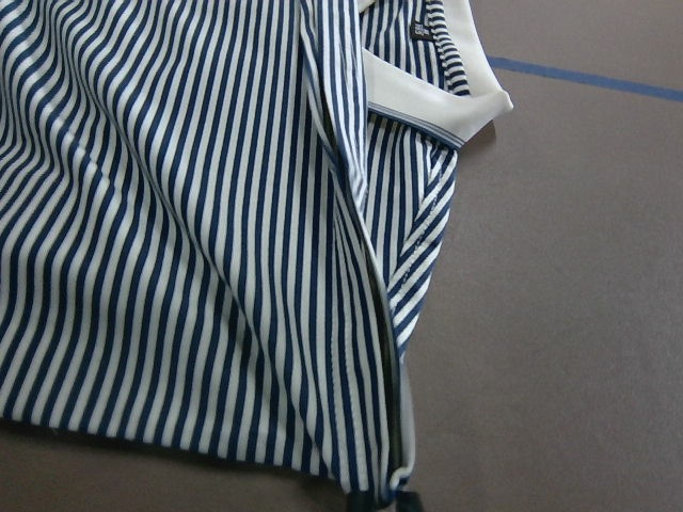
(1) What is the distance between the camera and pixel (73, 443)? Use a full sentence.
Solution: From the lens, pixel (73, 443) is about 6.6 inches away.
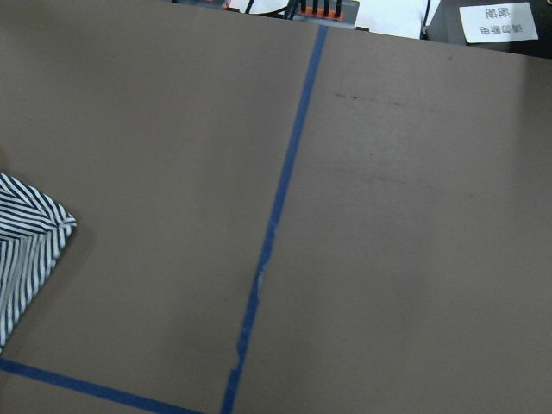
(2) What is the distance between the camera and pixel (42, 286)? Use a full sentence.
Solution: From the lens, pixel (42, 286) is about 14.9 inches away.
